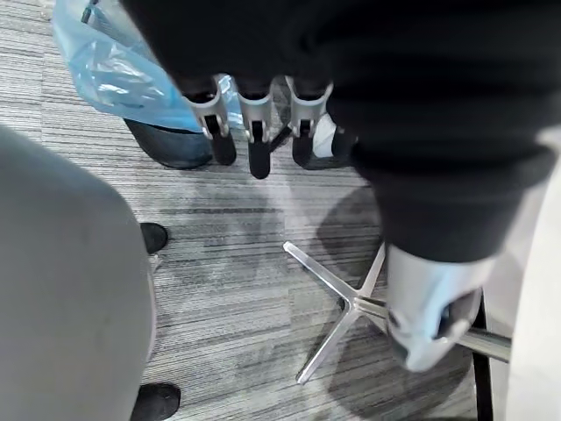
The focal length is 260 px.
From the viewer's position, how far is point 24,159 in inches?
5.43

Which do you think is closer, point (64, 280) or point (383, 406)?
point (64, 280)

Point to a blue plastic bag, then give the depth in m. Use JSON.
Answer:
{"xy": [106, 66], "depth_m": 0.248}

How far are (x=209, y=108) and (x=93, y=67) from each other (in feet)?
0.68

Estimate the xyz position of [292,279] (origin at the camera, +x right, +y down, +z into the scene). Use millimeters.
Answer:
(9, 151, 651)

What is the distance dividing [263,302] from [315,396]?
10.67 inches

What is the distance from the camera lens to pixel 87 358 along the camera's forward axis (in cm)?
14.4

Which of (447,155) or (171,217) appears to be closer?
(447,155)

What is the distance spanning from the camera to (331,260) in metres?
0.70

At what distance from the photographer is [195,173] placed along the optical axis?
0.58m

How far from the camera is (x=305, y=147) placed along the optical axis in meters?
0.17

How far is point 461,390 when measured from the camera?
2.783 ft

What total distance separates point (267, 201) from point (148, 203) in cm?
25.6

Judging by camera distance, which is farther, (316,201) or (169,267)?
(316,201)

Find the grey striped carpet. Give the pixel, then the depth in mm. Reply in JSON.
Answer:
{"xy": [227, 263], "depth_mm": 592}

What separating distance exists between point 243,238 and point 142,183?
0.23 metres

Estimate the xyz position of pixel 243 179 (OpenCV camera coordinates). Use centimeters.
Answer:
(-10.7, -9.1, 62.3)

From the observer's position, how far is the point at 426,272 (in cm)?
6.9

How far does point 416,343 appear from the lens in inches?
3.41
